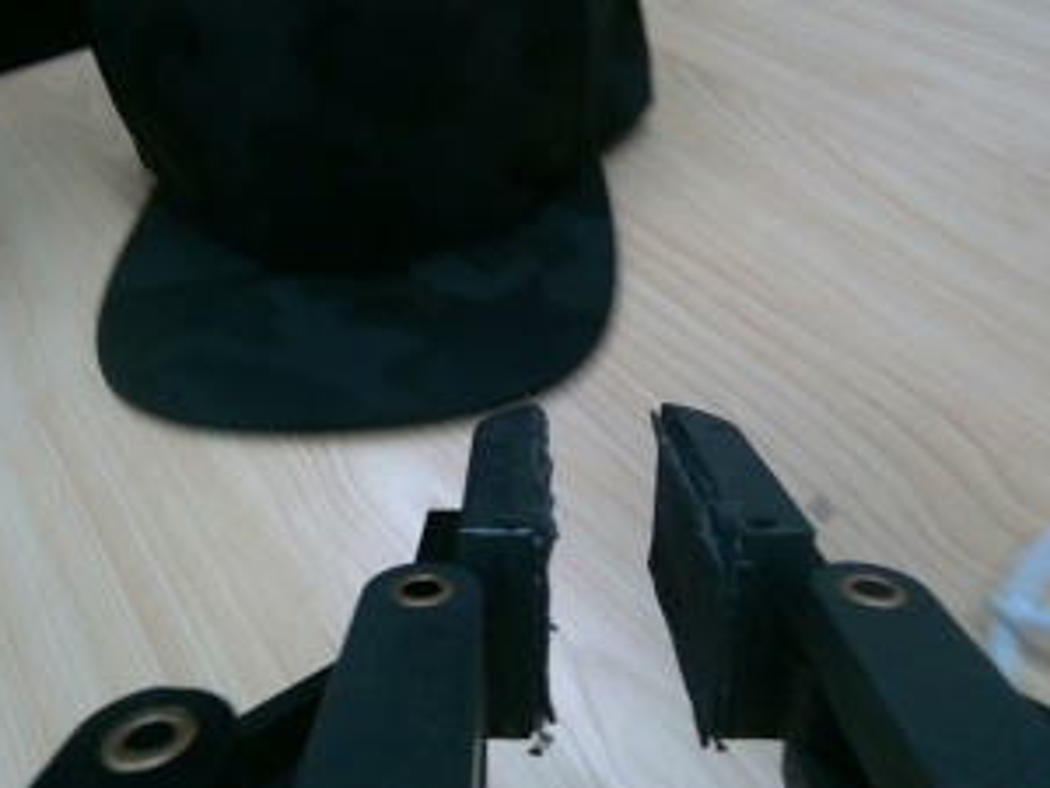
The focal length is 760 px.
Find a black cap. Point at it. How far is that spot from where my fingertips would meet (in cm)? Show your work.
Where the fingertips would meet: pixel (594, 464), depth ≈ 11.2 cm
Black cap: pixel (369, 271), depth ≈ 26.8 cm
Ahead = object depth - fingertip depth = 26.8 - 11.2 = 15.6 cm
Right of the fingertips ≈ -6.7 cm
Down from the fingertips ≈ -5.9 cm
Total distance = sqrt(ahead^2 + right^2 + down^2) = sqrt(15.6^2 + (-6.7)^2 + (-5.9)^2) = 18.0 cm
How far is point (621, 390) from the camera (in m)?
0.23
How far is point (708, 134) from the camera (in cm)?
32.3
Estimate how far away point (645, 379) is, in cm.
23.5
